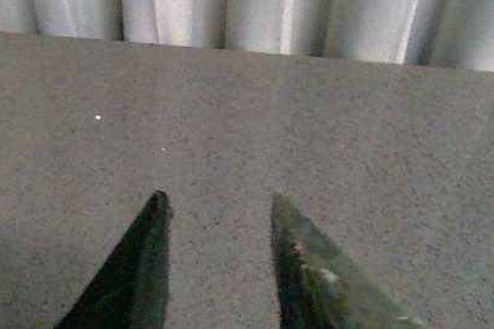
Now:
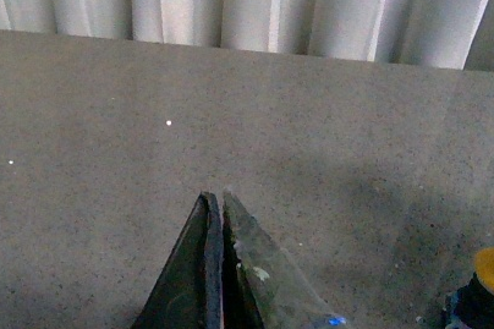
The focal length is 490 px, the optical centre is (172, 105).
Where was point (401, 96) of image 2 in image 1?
[437, 109]
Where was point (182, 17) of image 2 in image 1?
[180, 16]
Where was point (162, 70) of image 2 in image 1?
[157, 79]
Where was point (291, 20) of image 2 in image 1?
[306, 19]
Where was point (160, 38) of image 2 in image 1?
[155, 38]
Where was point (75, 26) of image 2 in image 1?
[57, 25]
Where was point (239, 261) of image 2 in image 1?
on the gripper
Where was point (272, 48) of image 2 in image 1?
[284, 49]
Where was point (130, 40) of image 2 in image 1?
[120, 42]
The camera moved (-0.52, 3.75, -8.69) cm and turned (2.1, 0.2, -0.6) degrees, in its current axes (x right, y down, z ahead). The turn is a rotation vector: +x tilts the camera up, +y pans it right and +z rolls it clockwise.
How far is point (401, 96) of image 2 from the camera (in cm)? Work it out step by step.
Same point in image 1: (437, 109)
Lens distortion: small
With the camera's turn undone = (437, 109) rotated by (-2.1, -0.2, 0.6) degrees = (435, 130)
Disparity in x = 435 − 401 = 34 px
Pixels from centre = 435 − 172 = 263 px
Depth = (focal length × move right − pixels from centre × move ahead) / disparity = (490 × (-0.52) − 263 × (-8.69)) / 34 = (-254.8 − (-2285.47)) / 34 = 2030.67 / 34 = 59.7 cm
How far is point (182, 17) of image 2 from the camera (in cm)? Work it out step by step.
Same point in image 1: (180, 16)
Lens distortion: small
With the camera's turn undone = (180, 16) rotated by (-2.1, -0.2, 0.6) degrees = (179, 35)
Disparity in y = 35 − 17 = 18 px
Pixels from centre = 35 − 105 = -70 px
Depth = (focal length × move down − pixels from centre × move ahead) / disparity = (490 × 3.75 − (-70) × (-8.69)) / 18 = (1837.5 − 608.3) / 18 = 1229.2 / 18 = 68.3 cm
